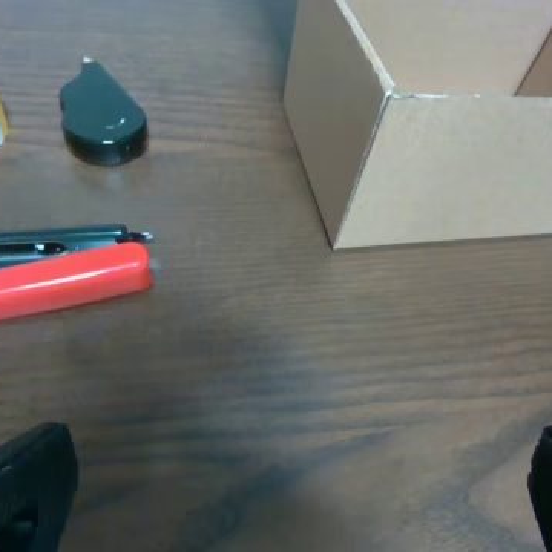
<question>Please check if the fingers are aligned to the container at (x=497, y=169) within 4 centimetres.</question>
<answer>no</answer>
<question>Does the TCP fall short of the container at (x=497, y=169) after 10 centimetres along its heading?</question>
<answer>yes</answer>
